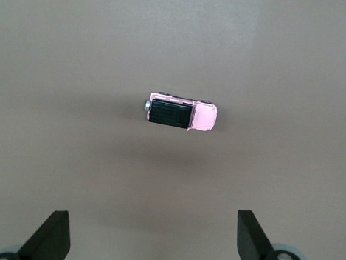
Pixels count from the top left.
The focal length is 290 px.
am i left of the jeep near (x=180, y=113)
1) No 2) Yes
2
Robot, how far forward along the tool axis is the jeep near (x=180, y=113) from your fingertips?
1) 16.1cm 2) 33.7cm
2
